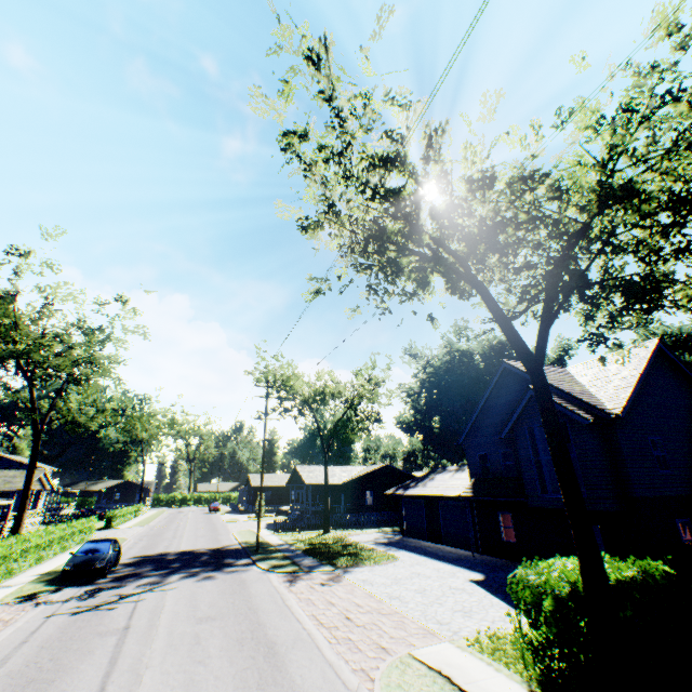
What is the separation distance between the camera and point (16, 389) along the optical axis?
88.7ft

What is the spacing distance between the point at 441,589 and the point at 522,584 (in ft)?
26.0

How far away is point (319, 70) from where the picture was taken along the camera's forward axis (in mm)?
9445

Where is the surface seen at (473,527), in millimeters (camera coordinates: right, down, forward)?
(8411, 11990, 22906)

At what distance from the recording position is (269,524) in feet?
135

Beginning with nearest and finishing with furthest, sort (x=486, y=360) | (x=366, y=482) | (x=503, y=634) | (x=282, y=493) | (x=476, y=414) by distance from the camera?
1. (x=503, y=634)
2. (x=476, y=414)
3. (x=366, y=482)
4. (x=486, y=360)
5. (x=282, y=493)

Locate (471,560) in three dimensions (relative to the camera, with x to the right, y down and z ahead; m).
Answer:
(7.35, 12.52, 20.19)

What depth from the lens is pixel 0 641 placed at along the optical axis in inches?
412

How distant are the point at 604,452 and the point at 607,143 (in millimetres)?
12611

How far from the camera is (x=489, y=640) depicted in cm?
993

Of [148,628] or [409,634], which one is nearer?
[409,634]

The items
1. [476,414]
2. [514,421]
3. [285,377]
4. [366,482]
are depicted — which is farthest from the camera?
[366,482]

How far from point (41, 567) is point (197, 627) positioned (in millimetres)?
16302

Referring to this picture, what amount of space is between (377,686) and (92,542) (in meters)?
18.9

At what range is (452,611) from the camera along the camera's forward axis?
12250 millimetres

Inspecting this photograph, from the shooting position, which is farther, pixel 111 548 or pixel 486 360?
pixel 486 360

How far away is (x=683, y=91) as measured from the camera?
392 inches

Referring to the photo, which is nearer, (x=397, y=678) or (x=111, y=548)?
(x=397, y=678)

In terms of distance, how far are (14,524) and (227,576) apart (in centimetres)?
2166

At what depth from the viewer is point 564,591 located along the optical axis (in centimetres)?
777

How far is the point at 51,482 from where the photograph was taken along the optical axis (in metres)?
46.4

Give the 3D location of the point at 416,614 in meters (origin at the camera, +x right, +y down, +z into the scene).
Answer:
(2.46, 9.32, 12.01)

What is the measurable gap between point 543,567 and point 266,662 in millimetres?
7597
